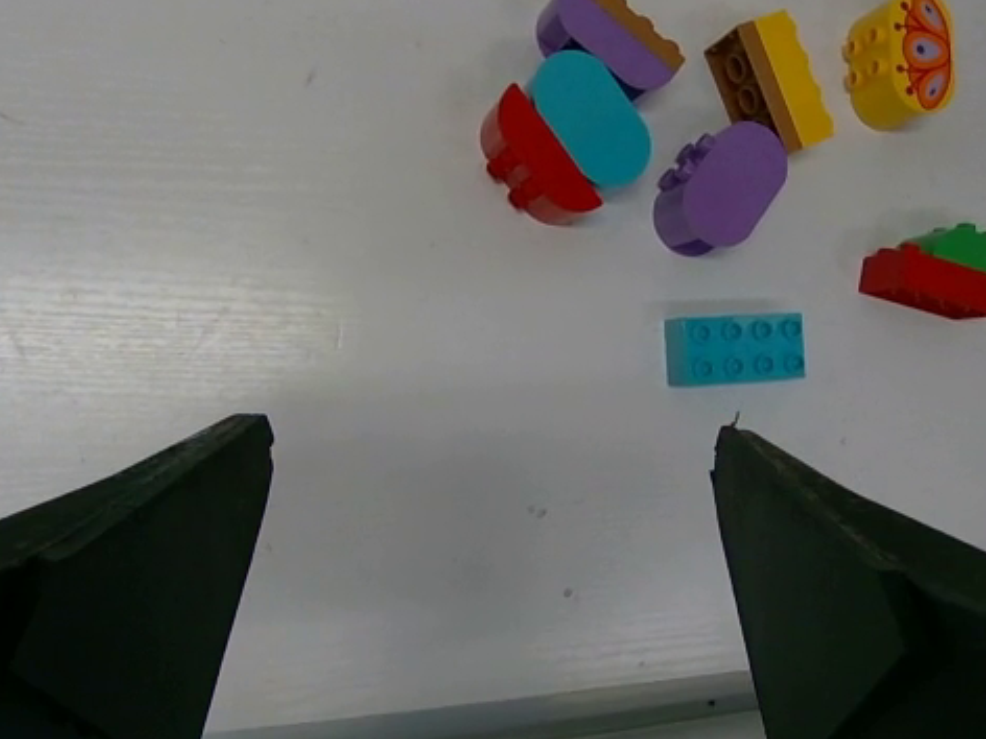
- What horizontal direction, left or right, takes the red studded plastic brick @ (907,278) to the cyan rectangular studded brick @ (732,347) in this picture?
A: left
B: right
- A: left
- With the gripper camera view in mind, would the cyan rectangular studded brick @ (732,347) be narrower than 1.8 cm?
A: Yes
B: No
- B: No
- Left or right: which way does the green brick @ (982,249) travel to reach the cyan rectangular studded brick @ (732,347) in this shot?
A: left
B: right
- A: left
